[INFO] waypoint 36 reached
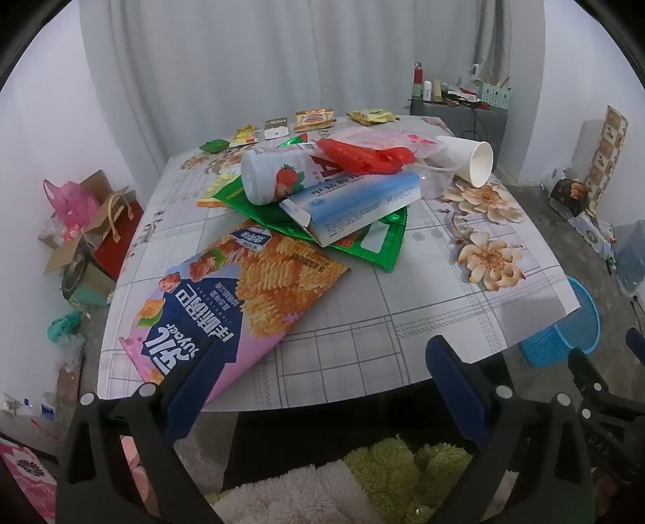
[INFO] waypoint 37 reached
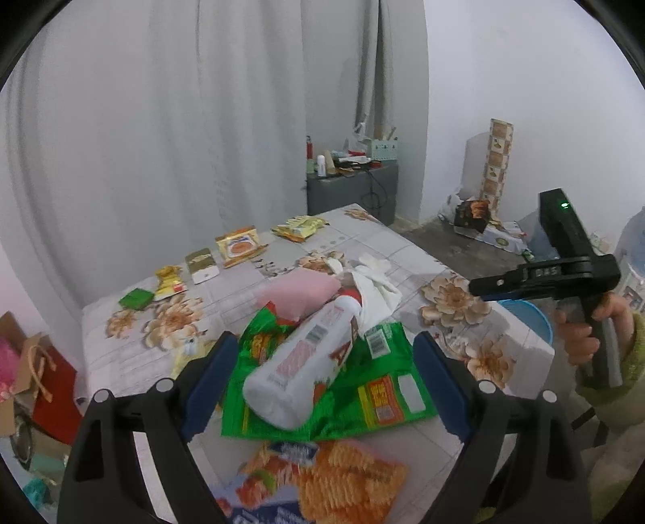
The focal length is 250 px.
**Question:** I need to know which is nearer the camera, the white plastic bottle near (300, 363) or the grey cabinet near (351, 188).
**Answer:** The white plastic bottle.

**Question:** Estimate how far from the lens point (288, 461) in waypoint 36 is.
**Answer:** About 15.1 cm.

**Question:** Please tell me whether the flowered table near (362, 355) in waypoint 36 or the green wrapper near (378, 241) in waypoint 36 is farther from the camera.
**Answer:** The green wrapper.

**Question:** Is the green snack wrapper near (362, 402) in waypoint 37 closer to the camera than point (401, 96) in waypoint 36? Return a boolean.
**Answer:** True

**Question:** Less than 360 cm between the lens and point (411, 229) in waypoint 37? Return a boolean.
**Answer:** True

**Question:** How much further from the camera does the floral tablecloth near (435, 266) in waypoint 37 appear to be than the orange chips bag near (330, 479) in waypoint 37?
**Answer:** About 26.0 cm.

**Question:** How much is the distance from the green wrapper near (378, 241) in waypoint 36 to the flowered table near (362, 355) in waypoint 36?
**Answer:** About 11.4 cm.

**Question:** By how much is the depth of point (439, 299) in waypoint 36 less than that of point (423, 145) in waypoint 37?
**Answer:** 103.2 cm.

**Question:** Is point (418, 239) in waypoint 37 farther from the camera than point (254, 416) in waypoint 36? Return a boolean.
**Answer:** True

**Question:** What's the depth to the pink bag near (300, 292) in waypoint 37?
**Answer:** About 34.0 cm.

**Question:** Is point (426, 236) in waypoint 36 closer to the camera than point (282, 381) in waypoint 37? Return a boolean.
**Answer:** False

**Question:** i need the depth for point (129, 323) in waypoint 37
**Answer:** About 34.7 cm.

